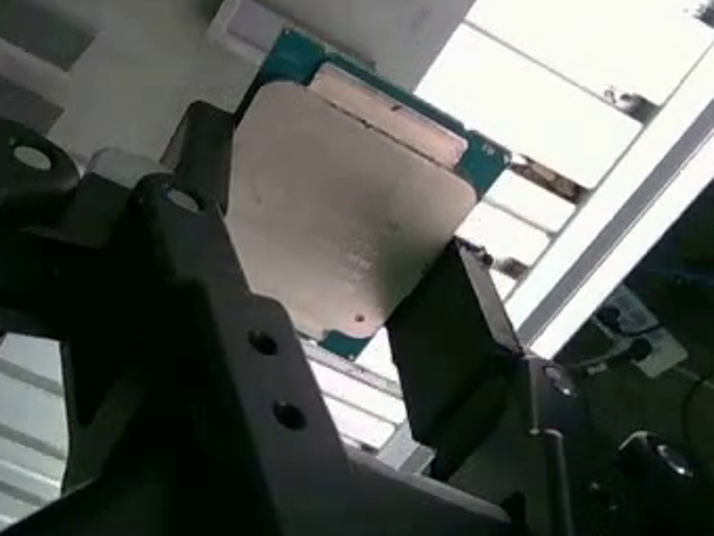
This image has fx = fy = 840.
### Quick one: depth of the spot at (265, 188), in mm?
146 millimeters

### The spot at (486, 156) from the spot at (265, 188), distance, in mm?
39 millimeters

### I want to know how far the spot at (433, 278) is from the camera. Report lengths in mm.
155 millimeters

### How far does the camera sit from the spot at (486, 156), in mm?
148 millimeters

### Which is farther out, the spot at (530, 381) or the spot at (288, 3)?
The spot at (288, 3)

### The spot at (496, 223) and the spot at (162, 80): which of them is farther from the lens?
The spot at (496, 223)

### Distance, the spot at (288, 3) to the spot at (496, 223), in mm?
122 millimeters

